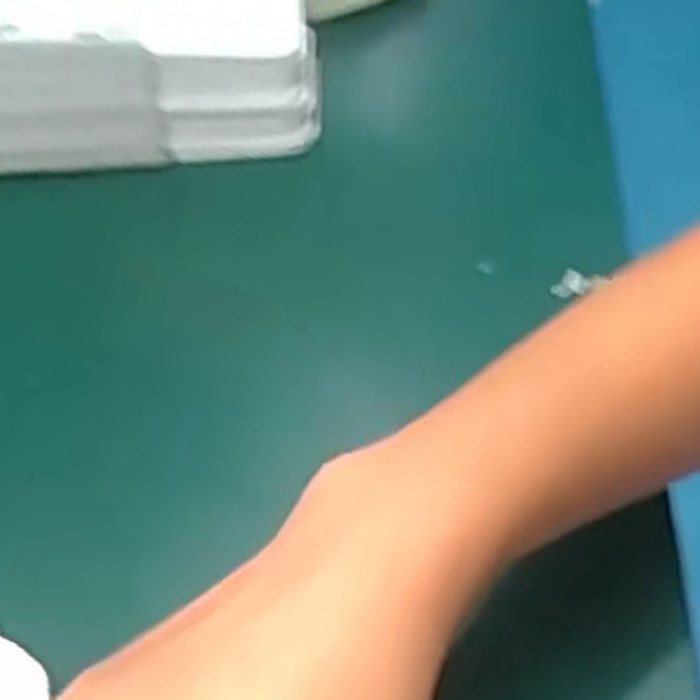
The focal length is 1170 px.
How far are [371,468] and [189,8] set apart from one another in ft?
1.061

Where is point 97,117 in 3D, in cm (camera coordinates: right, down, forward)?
(-10.6, -9.7, 48.8)

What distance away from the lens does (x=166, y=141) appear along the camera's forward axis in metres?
0.502

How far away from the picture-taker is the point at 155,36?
1.757ft

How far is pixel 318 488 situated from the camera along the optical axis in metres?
0.278

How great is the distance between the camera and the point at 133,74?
480 millimetres

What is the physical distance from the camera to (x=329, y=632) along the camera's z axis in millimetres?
239

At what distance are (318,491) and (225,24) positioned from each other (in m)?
0.321

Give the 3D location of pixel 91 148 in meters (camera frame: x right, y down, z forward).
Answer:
(-0.112, -0.087, 0.504)

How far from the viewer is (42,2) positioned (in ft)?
1.704

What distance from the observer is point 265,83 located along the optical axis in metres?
0.484

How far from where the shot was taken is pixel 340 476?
27.7 cm

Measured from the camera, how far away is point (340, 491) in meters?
0.271

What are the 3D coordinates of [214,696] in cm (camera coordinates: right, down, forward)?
(-2.6, 6.7, 22.9)
